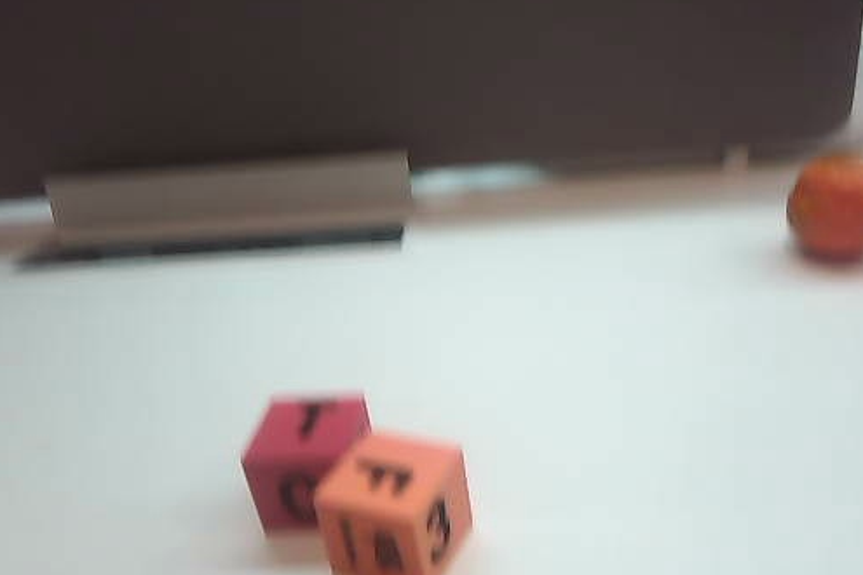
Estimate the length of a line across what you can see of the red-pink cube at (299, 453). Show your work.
True span ≈ 7.2 cm
Edges: (261, 523), (332, 395)
Span in the image = √((332 - 261)² + (523 - 395)²) = 146 px
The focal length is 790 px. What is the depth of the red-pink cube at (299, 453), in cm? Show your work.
Distance = focal length · true span / span in the image = 790 · 7.2 / 146 = 39.0 cm
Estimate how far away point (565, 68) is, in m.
0.728
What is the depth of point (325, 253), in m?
0.700
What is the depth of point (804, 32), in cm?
70.4
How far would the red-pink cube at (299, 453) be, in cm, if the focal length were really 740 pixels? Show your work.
Distance = focal length · true span / span in the image = 740 · 7.2 / 146 = 36.5 cm
